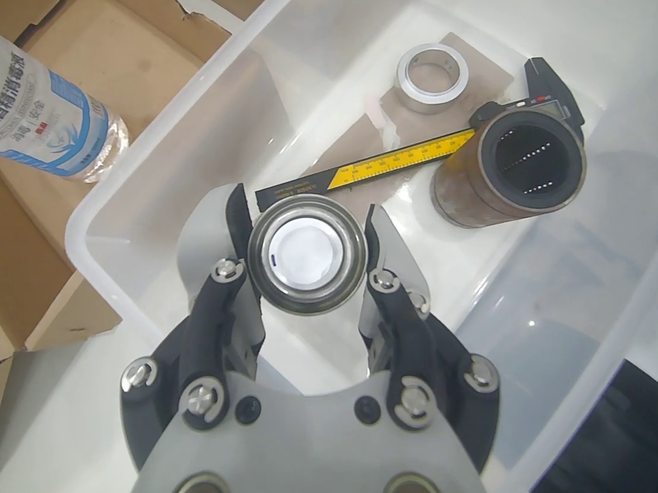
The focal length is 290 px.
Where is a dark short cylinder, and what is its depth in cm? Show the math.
Pixel: (523, 165)
Edge pixels: (495, 117), (518, 218)
Span in pixels = sqrt((518 - 495)**2 + (218 - 117)**2) = 104 px
Physical span ~ 4.9 cm
Depth = focal length * physical span / span in pixels = 290 * 4.9 / 104 = 13.7 cm
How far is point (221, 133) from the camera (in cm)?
15.3
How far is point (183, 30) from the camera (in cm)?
21.0
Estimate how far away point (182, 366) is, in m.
0.070
